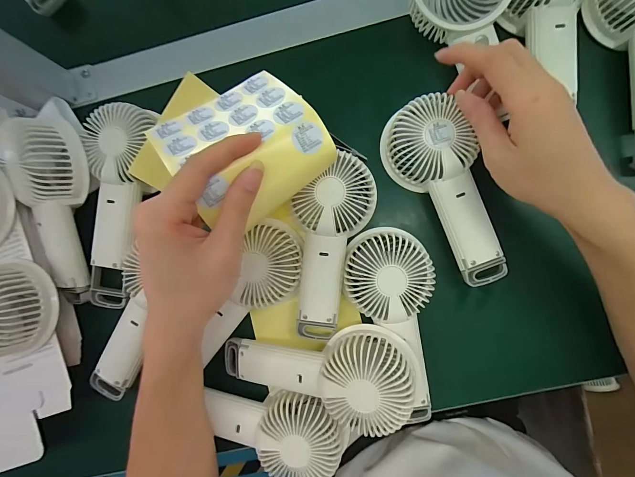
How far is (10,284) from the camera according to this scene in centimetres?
26.6

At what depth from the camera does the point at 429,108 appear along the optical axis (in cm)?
26.7

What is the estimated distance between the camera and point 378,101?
13.62 inches

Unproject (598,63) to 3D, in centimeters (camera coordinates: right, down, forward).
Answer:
(27.6, -17.2, 29.3)

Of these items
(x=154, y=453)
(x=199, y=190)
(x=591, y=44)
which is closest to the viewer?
(x=199, y=190)

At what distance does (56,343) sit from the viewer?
28.5 centimetres

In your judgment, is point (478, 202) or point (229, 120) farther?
point (478, 202)

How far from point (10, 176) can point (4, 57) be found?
0.362 ft

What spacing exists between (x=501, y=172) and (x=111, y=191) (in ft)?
1.153

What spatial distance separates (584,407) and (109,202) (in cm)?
71.7

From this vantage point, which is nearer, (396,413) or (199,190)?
(199,190)

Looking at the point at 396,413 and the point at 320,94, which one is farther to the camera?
the point at 320,94

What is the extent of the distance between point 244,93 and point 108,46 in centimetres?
47.0

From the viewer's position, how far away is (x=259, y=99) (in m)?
0.235

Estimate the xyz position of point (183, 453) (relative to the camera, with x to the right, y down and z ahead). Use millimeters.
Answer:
(-116, 187, 260)

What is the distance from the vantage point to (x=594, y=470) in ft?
1.548

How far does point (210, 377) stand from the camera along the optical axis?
0.968ft

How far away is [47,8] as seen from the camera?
317 mm

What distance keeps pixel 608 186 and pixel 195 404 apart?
0.358 m

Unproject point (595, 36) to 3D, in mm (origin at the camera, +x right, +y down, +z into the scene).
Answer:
(271, -197, 291)

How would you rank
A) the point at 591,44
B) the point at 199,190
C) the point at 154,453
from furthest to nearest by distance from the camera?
1. the point at 591,44
2. the point at 154,453
3. the point at 199,190

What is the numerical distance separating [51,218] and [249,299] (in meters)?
0.211

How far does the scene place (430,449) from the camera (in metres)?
0.305
